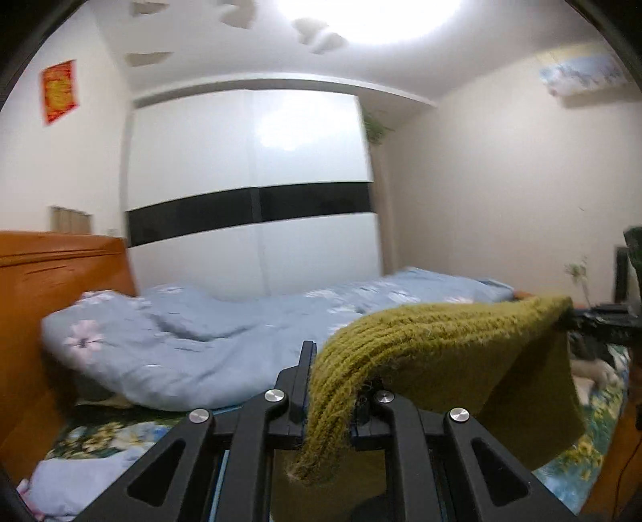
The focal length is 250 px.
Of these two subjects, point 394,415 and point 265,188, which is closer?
point 394,415

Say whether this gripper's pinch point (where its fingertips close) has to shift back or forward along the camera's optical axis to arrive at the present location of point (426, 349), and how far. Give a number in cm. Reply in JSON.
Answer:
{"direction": "back", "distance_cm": 4.8}

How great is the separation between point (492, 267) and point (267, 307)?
1990 millimetres

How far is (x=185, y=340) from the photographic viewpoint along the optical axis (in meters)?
0.708

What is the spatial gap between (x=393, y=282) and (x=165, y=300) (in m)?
1.068

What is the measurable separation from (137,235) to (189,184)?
0.518m

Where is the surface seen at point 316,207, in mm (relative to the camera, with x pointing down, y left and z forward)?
(-530, 57, 1718)

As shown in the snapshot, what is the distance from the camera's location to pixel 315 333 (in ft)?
2.513

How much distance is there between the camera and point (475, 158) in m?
1.780

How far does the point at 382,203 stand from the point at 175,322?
125.63 inches

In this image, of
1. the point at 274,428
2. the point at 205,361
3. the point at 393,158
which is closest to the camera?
the point at 274,428

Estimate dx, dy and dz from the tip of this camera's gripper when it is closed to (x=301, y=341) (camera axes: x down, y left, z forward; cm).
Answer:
(14.8, 7.1, 60.6)

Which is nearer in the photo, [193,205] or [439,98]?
[193,205]

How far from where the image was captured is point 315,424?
6.8cm

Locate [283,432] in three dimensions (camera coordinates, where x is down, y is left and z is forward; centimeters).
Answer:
(4.6, 1.3, 6.4)

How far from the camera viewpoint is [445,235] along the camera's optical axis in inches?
94.42

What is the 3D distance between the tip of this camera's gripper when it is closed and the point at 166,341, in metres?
0.737

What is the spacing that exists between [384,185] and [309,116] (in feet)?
6.232

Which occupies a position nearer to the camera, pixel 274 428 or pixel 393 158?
pixel 274 428

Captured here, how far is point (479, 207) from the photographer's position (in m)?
1.898

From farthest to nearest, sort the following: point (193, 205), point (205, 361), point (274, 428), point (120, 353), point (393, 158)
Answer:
1. point (393, 158)
2. point (193, 205)
3. point (205, 361)
4. point (120, 353)
5. point (274, 428)

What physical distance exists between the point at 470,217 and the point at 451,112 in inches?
45.04

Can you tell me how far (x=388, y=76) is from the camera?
1679mm

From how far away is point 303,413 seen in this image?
2.81 inches

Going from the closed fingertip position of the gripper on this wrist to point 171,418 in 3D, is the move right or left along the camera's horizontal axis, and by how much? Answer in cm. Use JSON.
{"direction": "left", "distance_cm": 39.1}

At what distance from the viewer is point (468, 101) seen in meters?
1.591

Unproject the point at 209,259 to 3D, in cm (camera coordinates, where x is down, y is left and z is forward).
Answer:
(-14.4, 77.7, 152.4)
